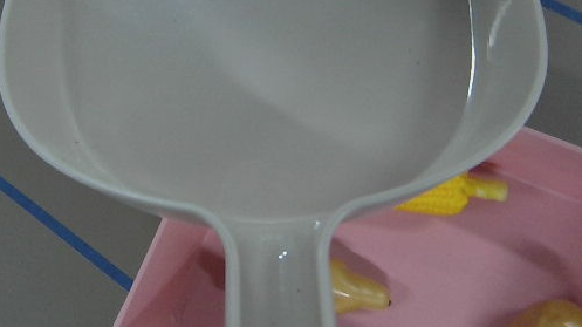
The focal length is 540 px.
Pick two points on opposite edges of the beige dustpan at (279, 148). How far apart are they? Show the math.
Physical span ~ 15.7 cm
Opposite edges: (43, 160), (513, 138)
Apparent span = sqrt((513 - 43)**2 + (160 - 138)**2) = 471 px
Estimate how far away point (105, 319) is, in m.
0.47
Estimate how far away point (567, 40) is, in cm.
46.3
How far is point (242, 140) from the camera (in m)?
0.24
